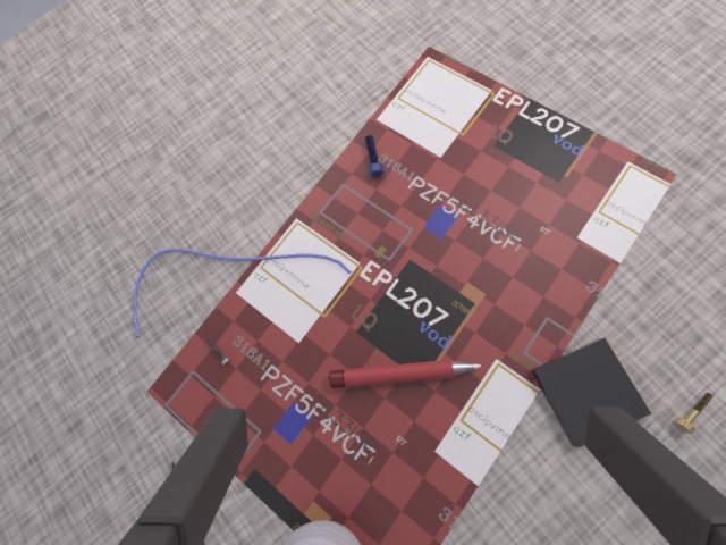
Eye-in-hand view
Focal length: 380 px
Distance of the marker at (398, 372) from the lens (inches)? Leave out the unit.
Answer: 12.1
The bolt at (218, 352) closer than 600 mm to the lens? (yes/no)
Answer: Yes.
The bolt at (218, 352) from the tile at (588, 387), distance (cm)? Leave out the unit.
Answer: 30.3
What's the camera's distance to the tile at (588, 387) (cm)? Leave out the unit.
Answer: 29.5
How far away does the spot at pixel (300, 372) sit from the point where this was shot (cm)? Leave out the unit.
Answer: 32.8
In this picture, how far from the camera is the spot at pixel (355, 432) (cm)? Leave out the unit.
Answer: 31.2
